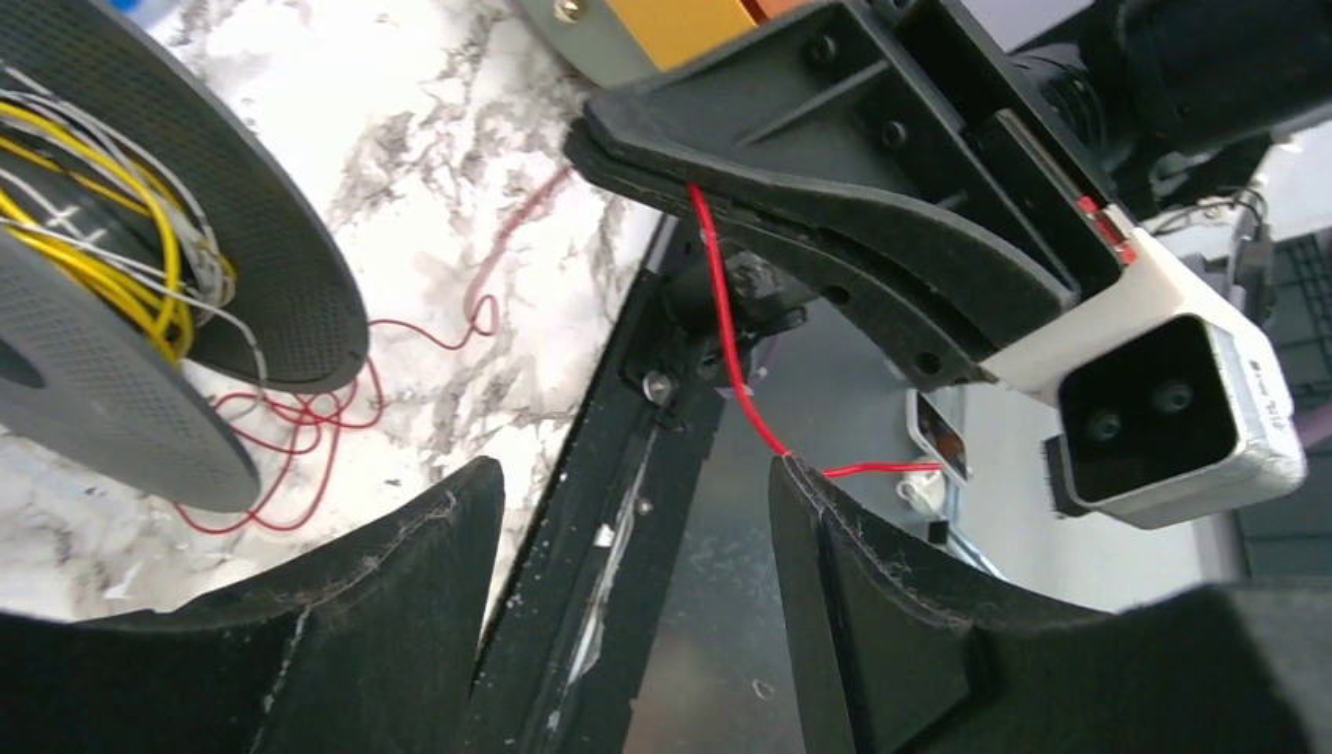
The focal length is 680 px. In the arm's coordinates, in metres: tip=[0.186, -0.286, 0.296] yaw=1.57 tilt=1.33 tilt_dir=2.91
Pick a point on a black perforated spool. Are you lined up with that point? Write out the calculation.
Black perforated spool: at (71, 43)
Spot straight below the gripper: (267, 571)
Gap right in the image: about -0.118 m
Gap up in the image: about 0.117 m
Image right, in the arm's axes = (cos(yaw), sin(yaw)) = (cos(1.57), sin(1.57)) = (0.001, 1.000)
Image up, in the arm's axes = (-sin(yaw), cos(yaw)) = (-1.000, 0.001)
Move = gap right * image right + gap up * image up = -0.118 * (0.001, 1.000) + 0.117 * (-1.000, 0.001) = (-0.117, -0.118) m
Goal = tip + move = (0.186, -0.286) + (-0.117, -0.118) = (0.069, -0.404) m
Distance to move = sqrt((-0.117)^2 + (-0.118)^2) = 0.166 m
Lined up (within 0.02 m)? 0.166 >= 0.02, so no
